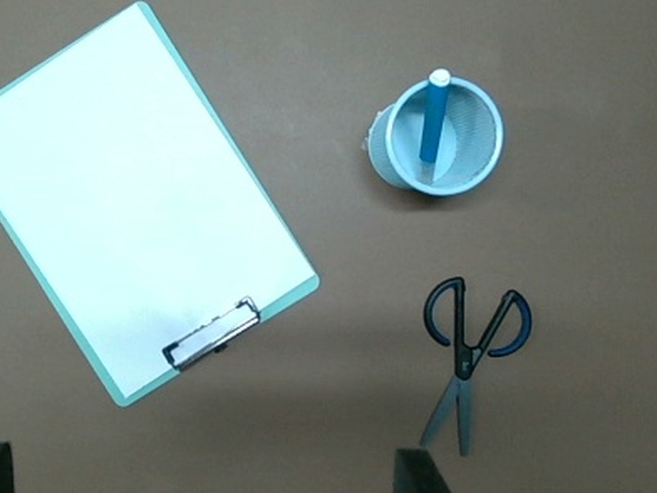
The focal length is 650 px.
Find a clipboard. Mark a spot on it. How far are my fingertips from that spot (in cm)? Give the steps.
Where the fingertips would meet: pixel (209, 464), depth: about 16.4 cm
Clipboard: pixel (104, 161), depth: about 59.6 cm
Ahead = object depth - fingertip depth = 59.6 - 16.4 = 43.2 cm
Right of the fingertips: about -12.4 cm
Down from the fingertips: about -12.0 cm
Total distance = sqrt(ahead^2 + right^2 + down^2) = sqrt(43.2^2 + (-12.4)^2 + (-12.0)^2) = 46.5 cm
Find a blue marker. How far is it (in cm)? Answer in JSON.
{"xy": [439, 77], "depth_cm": 47.2}
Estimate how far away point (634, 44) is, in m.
0.58
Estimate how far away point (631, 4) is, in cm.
57.9
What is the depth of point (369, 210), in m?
0.59
